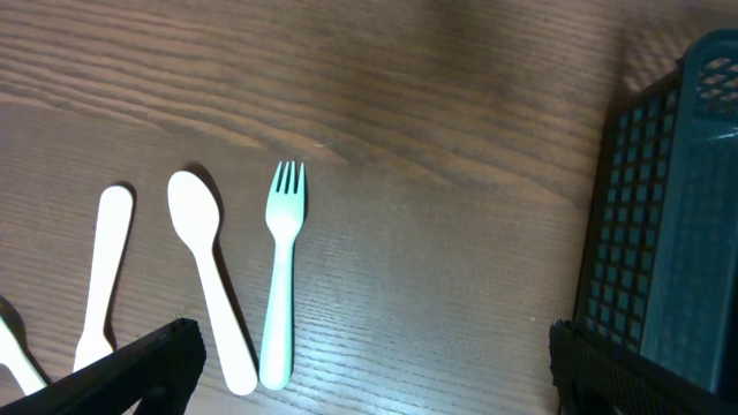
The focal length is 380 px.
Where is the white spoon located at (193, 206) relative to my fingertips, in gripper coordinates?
left by 12.3 cm / down by 4.1 cm / forward by 16.2 cm
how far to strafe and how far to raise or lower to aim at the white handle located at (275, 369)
left by 6.7 cm / down by 14.3 cm
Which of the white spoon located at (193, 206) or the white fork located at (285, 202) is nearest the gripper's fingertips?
the white fork
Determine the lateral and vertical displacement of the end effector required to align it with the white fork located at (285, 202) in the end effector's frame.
left by 5.9 cm / down by 3.7 cm
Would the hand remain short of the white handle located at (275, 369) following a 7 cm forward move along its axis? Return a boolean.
true
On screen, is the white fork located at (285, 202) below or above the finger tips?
above
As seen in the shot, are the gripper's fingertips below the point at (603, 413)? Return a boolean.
false
